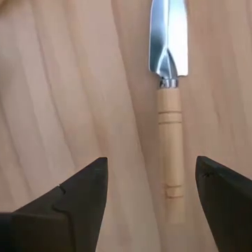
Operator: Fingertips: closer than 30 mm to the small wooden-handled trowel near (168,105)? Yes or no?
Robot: no
